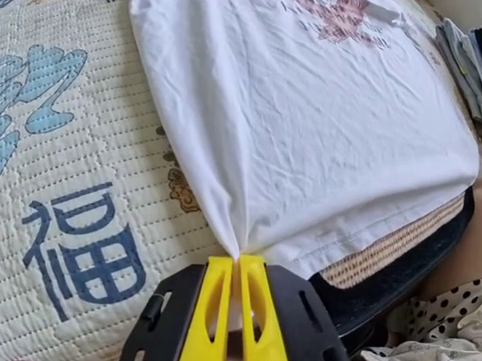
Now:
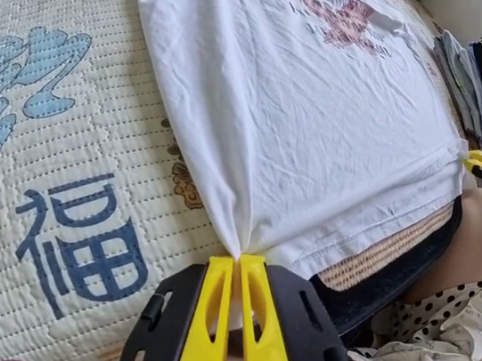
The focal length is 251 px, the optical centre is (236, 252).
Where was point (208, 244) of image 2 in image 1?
[205, 246]
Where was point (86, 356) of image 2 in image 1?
[90, 357]
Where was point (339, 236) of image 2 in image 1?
[339, 233]
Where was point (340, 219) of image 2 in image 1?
[341, 216]
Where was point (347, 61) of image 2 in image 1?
[343, 56]
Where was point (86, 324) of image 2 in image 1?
[89, 326]
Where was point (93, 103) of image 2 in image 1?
[91, 116]
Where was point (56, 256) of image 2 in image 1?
[60, 262]
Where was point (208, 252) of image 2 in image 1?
[205, 253]
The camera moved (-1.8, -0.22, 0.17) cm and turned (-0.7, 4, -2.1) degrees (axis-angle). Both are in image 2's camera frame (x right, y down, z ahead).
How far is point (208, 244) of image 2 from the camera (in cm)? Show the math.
In image 1: (205, 246)
Lens distortion: small
Without the rotation = (205, 246) rotated by (0.7, -4, 2.1) degrees = (187, 241)
Shift in x = 187 − 208 = -21 px
Pixels from centre = 187 − 236 = -49 px
Depth = (focal length × move right − pixels from centre × move ahead) / shift = (251 × (-1.8) − (-49) × 0.17) / (-21) = (-451.8 − (-8.33)) / (-21) = -443.47 / (-21) = 21.1 cm
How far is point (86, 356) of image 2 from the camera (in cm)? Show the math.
In image 1: (90, 357)
Lens distortion: too large to triangulate
Depth ≈ 16.9 cm
